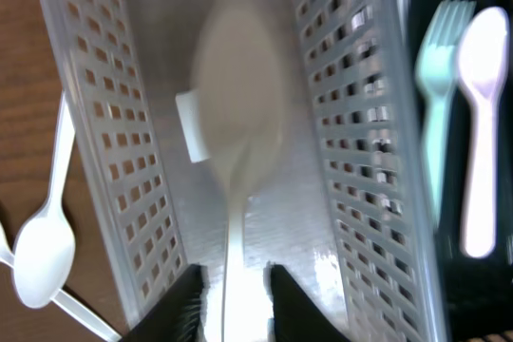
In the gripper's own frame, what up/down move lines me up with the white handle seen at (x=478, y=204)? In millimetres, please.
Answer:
It's 36mm down in the gripper's frame.
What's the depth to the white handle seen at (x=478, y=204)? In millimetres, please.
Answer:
It's about 202mm away.
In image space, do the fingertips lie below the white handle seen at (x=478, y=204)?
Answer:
Yes.
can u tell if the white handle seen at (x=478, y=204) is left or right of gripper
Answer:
Going by the photo, right.
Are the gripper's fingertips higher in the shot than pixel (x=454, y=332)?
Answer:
Yes.
